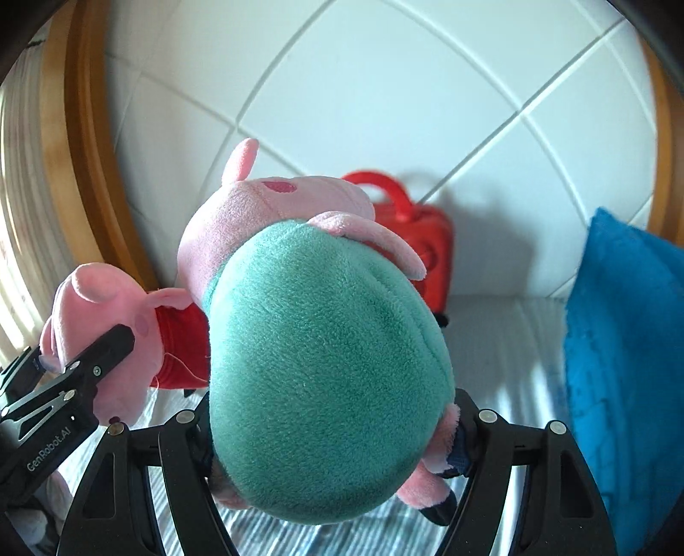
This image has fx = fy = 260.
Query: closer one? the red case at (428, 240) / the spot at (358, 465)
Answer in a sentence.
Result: The spot at (358, 465) is closest.
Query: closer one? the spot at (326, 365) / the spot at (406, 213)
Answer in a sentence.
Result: The spot at (326, 365) is closest.
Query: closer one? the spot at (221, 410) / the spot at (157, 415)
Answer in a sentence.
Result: The spot at (221, 410) is closest.
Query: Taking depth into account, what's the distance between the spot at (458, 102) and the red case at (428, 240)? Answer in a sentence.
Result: I'd say 26.8 centimeters.
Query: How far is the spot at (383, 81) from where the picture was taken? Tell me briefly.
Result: About 34.4 centimeters.
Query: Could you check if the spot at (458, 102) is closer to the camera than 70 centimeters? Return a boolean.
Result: true
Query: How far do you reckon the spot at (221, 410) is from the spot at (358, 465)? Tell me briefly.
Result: 3.8 centimeters
